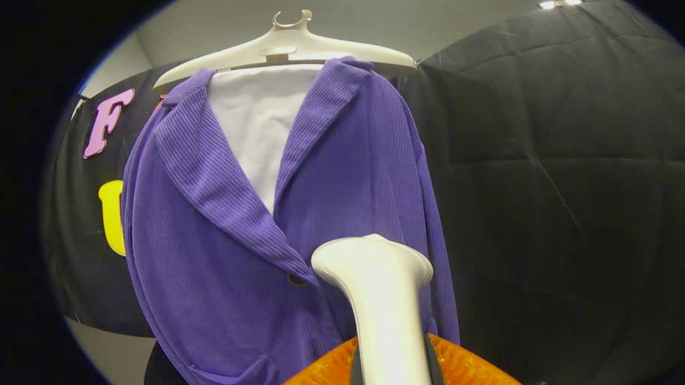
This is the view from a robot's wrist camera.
### is the spot at pixel column 261, row 101 nearer to camera compared to the spot at pixel column 216, row 151
Reply YES or NO.
NO

### is the spot at pixel column 458, row 89 nearer to camera compared to the spot at pixel column 361, row 200
Reply YES or NO.
NO

### is the spot at pixel column 444, row 279 nearer to camera compared to the spot at pixel column 212, row 237
Reply YES or NO.
NO

### Quick one: depth of the spot at pixel column 406, row 183 in metres?
0.250 m

### Measure how far the spot at pixel column 216, row 151 and the spot at pixel column 444, row 279 are from each other. Measure in metres.
0.292 m

### I'd like to know the distance between the spot at pixel column 261, row 101 and the spot at pixel column 458, row 89. Measure in metres.
0.730 m

### If you stretched a string from the spot at pixel column 361, row 200 straight to the spot at pixel column 406, row 183, how long would it be in metres?
0.055 m

